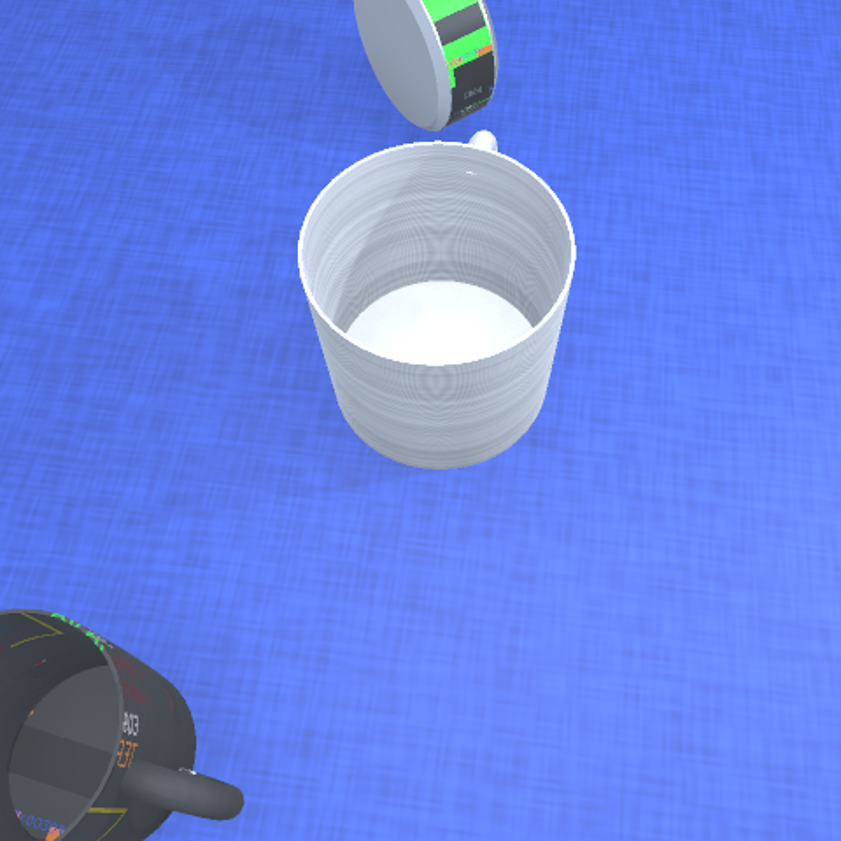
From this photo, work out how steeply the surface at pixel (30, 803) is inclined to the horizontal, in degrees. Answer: 0 deg
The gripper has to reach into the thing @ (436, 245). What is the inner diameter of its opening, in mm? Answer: 96 millimetres
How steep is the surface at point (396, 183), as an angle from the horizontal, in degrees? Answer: 90 deg
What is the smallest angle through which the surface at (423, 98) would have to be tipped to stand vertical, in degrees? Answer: 0 deg
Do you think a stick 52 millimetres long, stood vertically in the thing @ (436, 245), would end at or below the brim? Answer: yep
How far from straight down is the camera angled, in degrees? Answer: 26 deg
